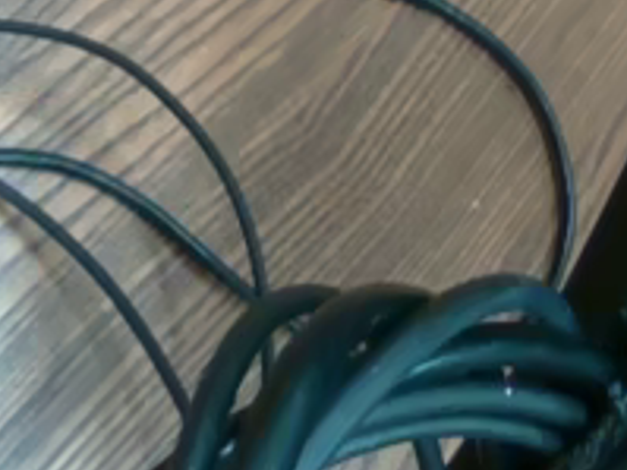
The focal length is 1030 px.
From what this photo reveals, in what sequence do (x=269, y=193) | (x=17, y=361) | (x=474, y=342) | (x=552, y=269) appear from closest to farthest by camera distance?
(x=474, y=342)
(x=17, y=361)
(x=269, y=193)
(x=552, y=269)

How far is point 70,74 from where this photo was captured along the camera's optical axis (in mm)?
309

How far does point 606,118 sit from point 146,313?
0.205m

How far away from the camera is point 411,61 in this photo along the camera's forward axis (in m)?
0.369

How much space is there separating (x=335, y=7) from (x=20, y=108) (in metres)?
0.118

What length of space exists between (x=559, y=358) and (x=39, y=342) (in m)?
0.202

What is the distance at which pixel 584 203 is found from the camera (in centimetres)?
39.6

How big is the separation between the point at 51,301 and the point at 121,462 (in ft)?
0.168

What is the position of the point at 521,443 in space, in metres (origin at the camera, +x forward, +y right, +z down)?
(0.124, 0.025, 0.025)

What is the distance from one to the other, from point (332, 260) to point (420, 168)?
0.050 metres

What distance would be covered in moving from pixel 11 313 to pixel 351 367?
0.211m

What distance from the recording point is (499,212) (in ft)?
1.235

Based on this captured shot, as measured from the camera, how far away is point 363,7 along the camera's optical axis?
0.364 m

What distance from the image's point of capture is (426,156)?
366 millimetres

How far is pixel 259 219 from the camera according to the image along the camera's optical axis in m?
0.331

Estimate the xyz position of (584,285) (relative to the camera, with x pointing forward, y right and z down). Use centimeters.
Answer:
(13.2, 3.4, 0.6)

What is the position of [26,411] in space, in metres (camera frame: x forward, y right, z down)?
(0.286, -0.082, 0.050)

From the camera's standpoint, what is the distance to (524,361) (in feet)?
0.386

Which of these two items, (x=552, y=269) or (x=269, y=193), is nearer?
(x=269, y=193)

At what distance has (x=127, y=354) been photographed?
30.3cm

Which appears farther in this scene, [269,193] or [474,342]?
[269,193]

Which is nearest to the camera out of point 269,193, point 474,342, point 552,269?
point 474,342
